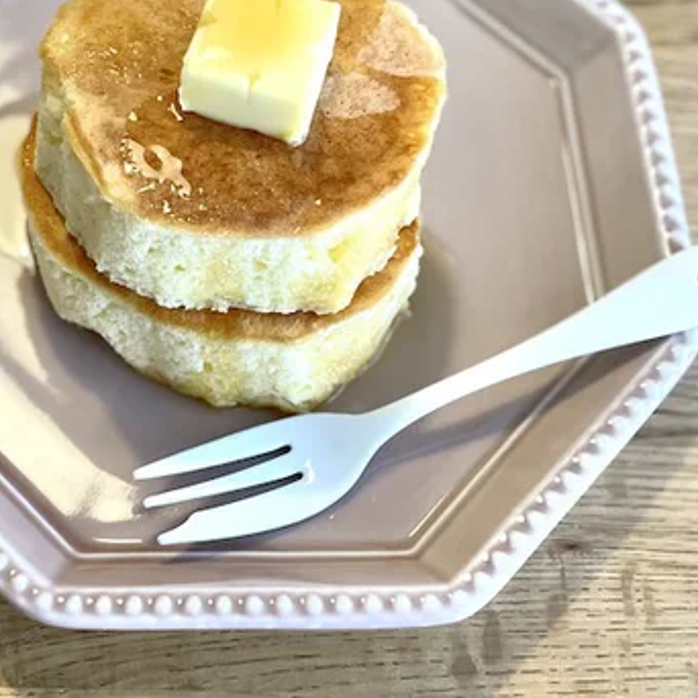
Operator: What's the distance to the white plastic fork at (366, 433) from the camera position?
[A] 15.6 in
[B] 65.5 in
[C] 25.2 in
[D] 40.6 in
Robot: A
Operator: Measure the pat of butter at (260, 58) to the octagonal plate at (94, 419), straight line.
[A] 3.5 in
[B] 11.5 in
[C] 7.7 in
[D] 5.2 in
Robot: A
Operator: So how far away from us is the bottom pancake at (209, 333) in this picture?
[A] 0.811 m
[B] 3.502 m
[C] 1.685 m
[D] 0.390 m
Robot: D
